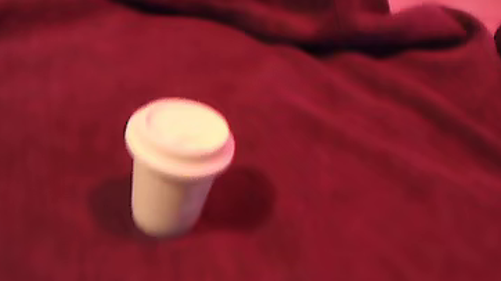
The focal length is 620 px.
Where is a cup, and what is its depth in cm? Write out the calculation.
Location: (179, 140)
Opposite edges: (175, 99), (187, 230)
Size in the image = sqrt((187 - 175)^2 + (230 - 99)^2) = 132 px
True size ≈ 4.6 cm
Distance = focal length * true size / size in the image = 620 * 4.6 / 132 = 21.6 cm
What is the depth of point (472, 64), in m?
0.36
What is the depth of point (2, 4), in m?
0.29
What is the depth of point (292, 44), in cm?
34.3
